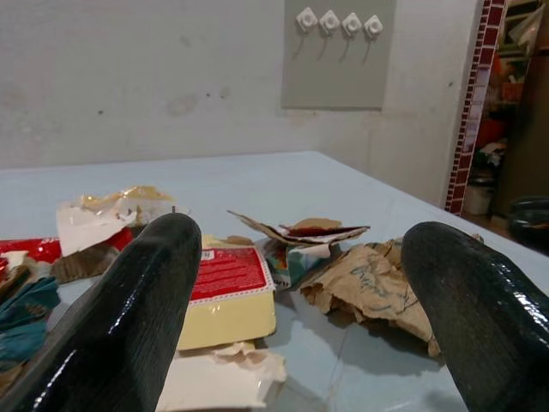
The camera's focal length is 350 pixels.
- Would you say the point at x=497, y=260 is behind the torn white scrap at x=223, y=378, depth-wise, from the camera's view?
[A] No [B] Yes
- A
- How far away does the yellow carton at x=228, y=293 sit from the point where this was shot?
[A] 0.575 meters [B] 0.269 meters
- B
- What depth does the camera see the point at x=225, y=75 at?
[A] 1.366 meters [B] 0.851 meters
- B
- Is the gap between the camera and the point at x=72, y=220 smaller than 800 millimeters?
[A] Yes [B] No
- A
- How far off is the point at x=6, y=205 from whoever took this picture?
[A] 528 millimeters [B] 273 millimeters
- A
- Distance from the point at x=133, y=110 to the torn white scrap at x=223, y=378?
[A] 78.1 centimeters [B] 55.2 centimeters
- A
